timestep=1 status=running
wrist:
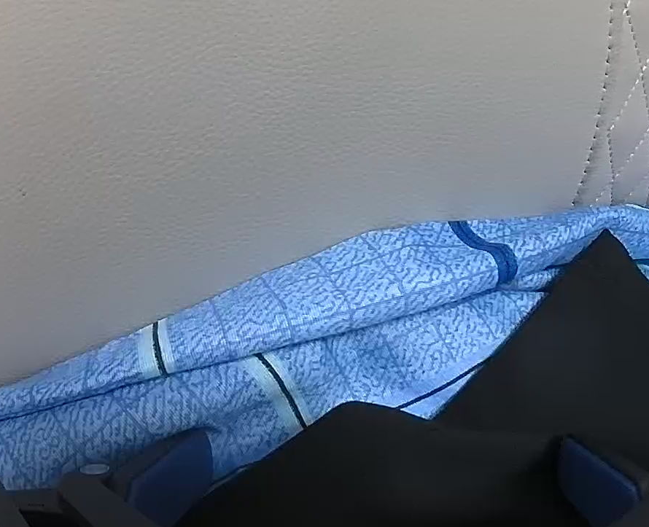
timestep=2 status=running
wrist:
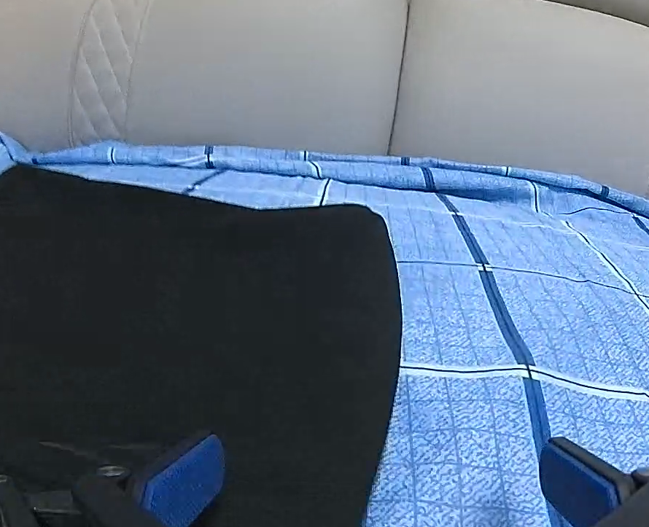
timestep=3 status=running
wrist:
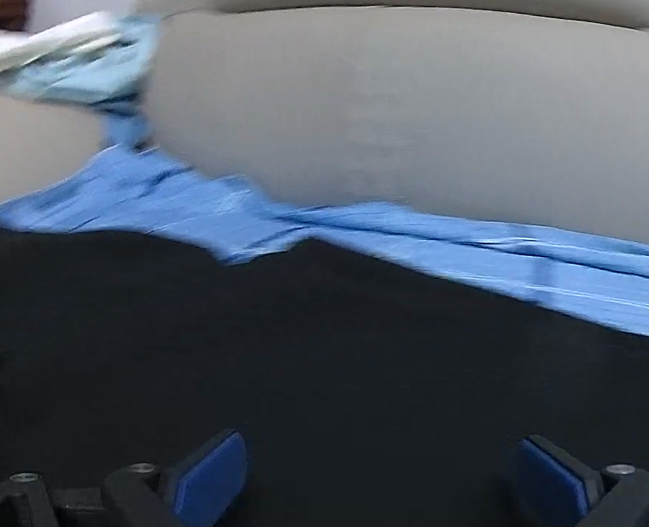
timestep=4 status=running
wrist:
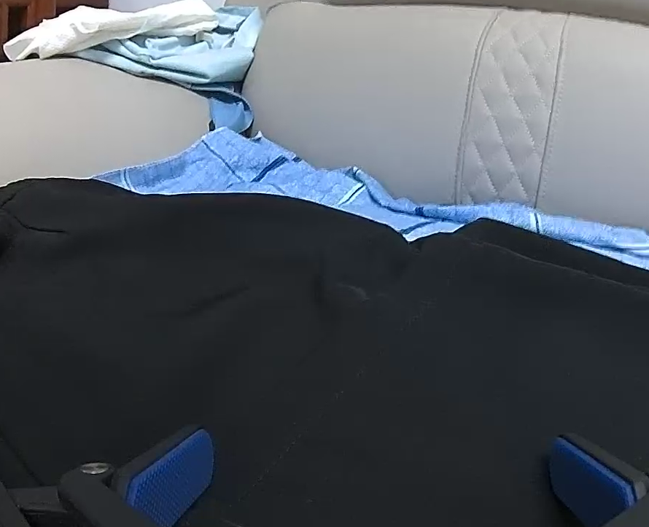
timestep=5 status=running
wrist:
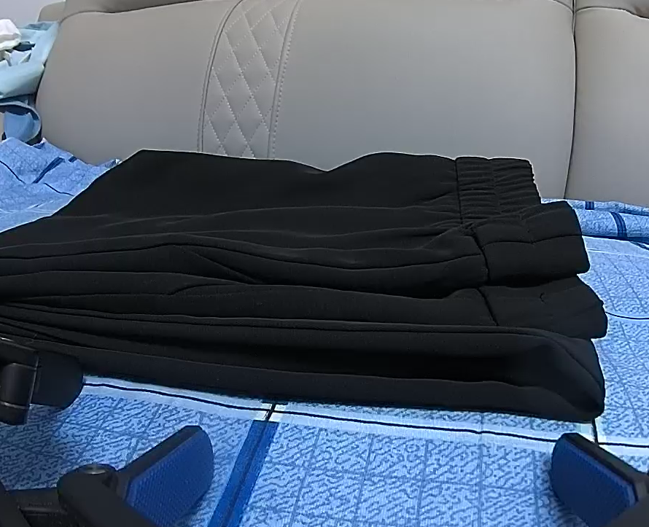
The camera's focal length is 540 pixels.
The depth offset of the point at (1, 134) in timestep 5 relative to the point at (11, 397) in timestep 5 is 51.1 centimeters.
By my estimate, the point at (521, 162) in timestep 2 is 53.6 centimeters from the camera.
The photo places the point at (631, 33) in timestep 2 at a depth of 50.7 centimeters.
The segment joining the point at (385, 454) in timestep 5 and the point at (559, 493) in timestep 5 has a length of 4.7 centimeters.
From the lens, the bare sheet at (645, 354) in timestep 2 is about 23.7 centimeters away.
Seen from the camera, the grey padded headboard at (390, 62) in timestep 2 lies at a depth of 55.6 centimeters.
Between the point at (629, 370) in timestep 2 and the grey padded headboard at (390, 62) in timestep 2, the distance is 43.4 centimeters.
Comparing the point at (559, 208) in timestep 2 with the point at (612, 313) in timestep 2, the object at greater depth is the point at (559, 208) in timestep 2.
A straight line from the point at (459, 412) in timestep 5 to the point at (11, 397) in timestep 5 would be 12.3 centimeters long.
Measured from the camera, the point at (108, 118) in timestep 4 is 56.6 centimeters away.
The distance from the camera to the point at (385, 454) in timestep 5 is 13.6 centimeters.
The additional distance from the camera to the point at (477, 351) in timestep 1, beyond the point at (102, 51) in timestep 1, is 4.7 centimeters.
